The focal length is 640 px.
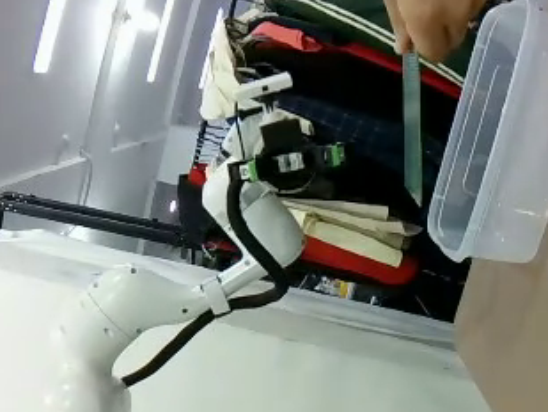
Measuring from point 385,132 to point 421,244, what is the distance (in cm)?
47.4

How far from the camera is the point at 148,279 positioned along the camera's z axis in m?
0.936

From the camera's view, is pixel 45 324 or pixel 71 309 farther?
pixel 45 324

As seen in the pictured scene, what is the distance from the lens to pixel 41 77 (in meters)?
3.349

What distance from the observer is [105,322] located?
0.898m

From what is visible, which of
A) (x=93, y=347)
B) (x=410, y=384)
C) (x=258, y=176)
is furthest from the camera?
(x=410, y=384)

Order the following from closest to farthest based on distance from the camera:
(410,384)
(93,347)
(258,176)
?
(258,176) < (93,347) < (410,384)

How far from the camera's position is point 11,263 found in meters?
2.052

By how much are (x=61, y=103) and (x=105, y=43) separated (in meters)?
0.700

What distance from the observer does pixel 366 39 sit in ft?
6.091

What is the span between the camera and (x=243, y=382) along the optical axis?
6.409 feet

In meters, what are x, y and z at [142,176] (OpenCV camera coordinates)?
(-1.240, -0.293, 5.998)

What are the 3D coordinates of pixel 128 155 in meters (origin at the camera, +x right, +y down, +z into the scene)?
(-1.241, -0.448, 5.398)

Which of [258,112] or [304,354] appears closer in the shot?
[258,112]

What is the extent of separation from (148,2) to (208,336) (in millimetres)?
3686

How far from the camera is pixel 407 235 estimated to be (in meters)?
2.063

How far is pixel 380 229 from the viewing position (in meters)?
2.033

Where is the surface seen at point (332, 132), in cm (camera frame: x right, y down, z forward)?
(17.3, -22.4, 192.4)

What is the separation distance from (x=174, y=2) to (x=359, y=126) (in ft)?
14.017

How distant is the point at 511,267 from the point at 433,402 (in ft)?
4.073

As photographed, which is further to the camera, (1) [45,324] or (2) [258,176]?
(1) [45,324]

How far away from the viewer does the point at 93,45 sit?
4022mm

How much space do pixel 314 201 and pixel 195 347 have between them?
1.929 ft
